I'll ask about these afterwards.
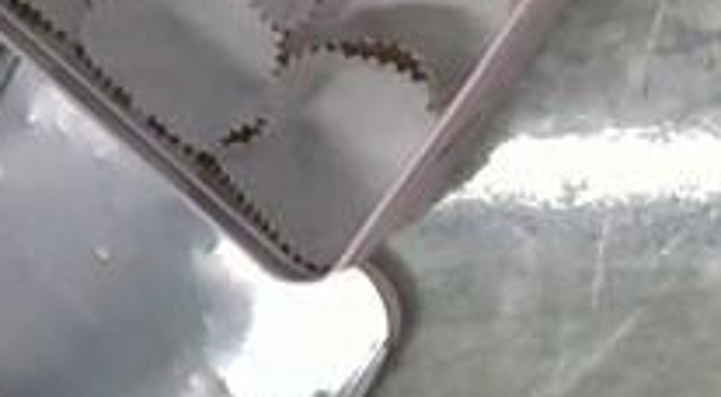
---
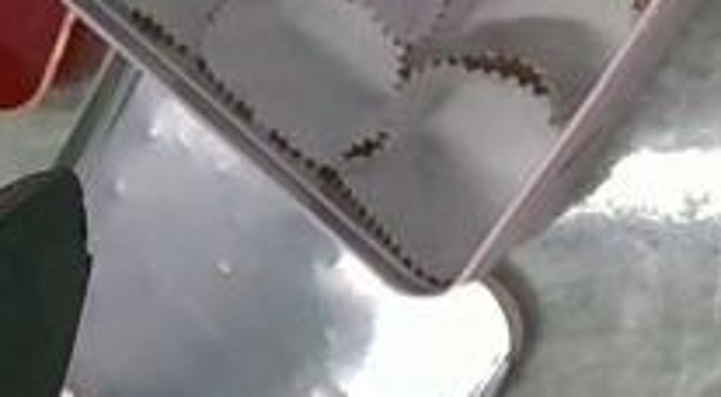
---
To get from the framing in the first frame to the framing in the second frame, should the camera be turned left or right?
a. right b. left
b
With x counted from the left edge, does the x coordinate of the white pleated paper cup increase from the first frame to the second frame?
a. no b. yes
b
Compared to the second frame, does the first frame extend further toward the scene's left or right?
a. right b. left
a
